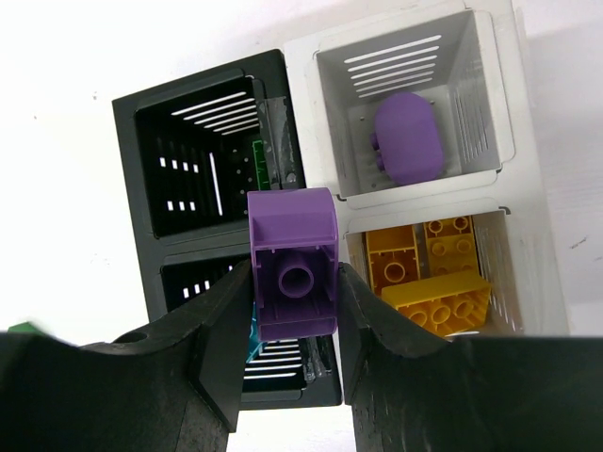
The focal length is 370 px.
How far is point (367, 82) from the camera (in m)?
0.233
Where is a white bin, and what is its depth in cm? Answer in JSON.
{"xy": [405, 71], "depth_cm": 22.5}
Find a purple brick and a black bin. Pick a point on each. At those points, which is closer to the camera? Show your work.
Purple brick: at (293, 236), depth ≈ 13.7 cm
Black bin: at (180, 180), depth ≈ 24.8 cm
Comparison: 13.7 < 24.8
Answer: purple brick
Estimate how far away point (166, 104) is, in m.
0.211
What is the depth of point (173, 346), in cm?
6.6
